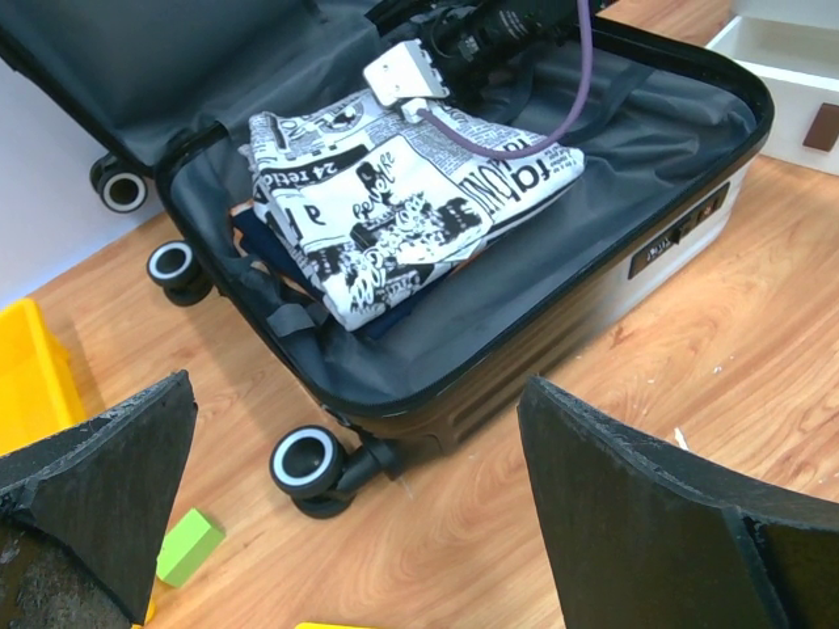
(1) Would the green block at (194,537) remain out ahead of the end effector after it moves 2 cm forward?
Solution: yep
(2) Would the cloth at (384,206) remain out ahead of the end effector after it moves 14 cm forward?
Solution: yep
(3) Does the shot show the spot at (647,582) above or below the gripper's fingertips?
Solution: below
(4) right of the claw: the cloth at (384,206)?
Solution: yep
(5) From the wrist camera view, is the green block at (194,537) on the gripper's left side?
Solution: yep
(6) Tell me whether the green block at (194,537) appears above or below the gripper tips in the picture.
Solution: below
